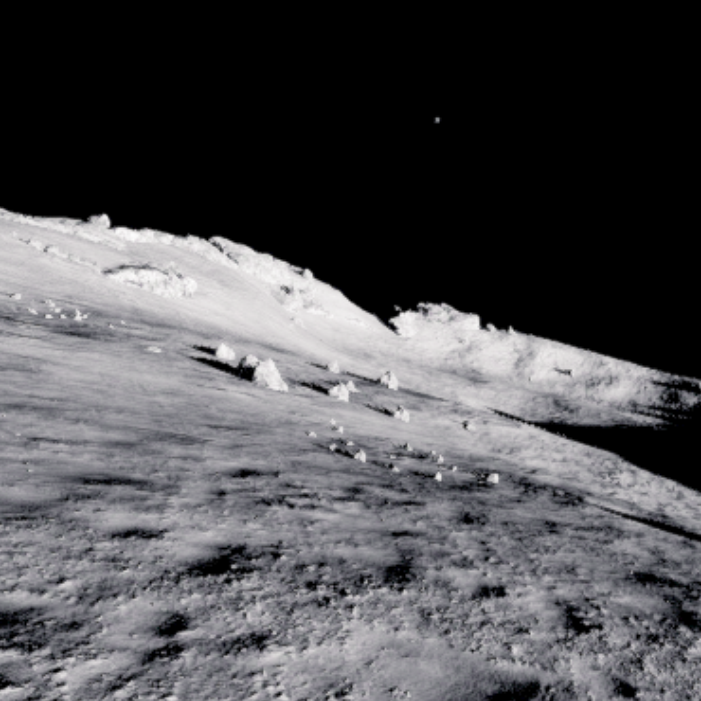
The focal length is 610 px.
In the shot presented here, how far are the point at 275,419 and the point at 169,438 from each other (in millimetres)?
6890

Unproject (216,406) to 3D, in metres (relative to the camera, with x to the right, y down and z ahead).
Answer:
(-3.92, 1.82, 18.54)

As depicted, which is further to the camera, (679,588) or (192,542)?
(679,588)

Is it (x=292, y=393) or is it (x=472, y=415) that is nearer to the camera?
(x=292, y=393)

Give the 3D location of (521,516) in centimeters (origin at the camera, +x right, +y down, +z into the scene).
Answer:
(366, 359, 1234)

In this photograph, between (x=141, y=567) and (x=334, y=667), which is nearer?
(x=334, y=667)

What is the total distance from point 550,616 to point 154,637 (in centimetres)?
445

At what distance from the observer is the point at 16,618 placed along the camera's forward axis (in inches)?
177

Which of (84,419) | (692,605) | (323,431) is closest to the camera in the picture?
(692,605)

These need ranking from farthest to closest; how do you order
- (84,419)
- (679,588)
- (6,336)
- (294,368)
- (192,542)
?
(294,368) > (6,336) > (84,419) > (679,588) > (192,542)

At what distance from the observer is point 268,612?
5.36 meters

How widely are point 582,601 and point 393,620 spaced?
10.4 feet

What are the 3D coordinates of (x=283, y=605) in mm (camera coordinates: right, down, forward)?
(-610, 2418, 5573)

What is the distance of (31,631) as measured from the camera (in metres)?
4.35

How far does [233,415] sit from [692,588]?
482 inches

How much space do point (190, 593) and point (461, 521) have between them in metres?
6.17

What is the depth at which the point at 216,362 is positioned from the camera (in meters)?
31.8

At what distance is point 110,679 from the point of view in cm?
398

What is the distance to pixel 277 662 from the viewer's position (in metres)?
4.57

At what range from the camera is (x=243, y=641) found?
4.78 m

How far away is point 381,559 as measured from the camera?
7402 millimetres

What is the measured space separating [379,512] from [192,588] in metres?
4.75

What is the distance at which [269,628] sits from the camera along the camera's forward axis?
5087 millimetres
